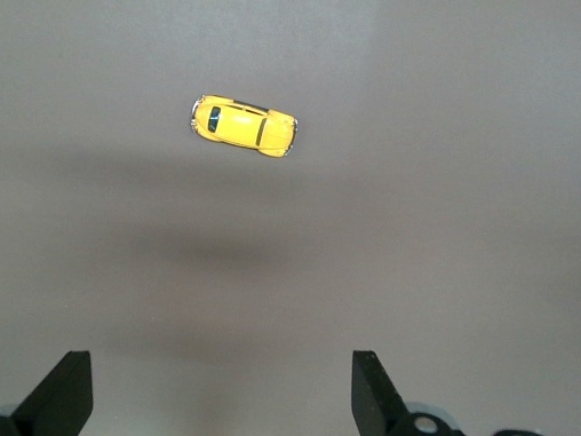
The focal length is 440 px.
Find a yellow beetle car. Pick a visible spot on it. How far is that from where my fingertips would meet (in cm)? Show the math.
Where the fingertips would meet: at (222, 360), depth ≈ 16.4 cm
Yellow beetle car: at (225, 119), depth ≈ 45.2 cm
Forward = object depth − fingertip depth = 45.2 − 16.4 = 28.8 cm
Right of the fingertips ≈ -1.5 cm
Down from the fingertips ≈ -13.7 cm
Total distance = √(forward² + right² + down²) = √(28.8² + (-1.5)² + (-13.7)²) = 31.9 cm
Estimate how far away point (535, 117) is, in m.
0.508
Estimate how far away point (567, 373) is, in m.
0.600
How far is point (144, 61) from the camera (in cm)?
46.4
